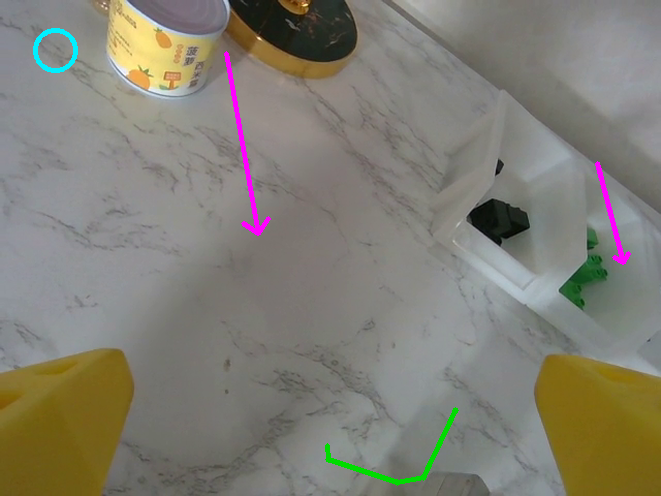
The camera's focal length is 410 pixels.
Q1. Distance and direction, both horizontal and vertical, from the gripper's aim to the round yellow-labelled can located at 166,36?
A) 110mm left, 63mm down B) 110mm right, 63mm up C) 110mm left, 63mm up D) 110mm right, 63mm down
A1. C

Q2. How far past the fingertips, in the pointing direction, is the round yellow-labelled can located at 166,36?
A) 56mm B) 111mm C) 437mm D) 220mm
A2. D

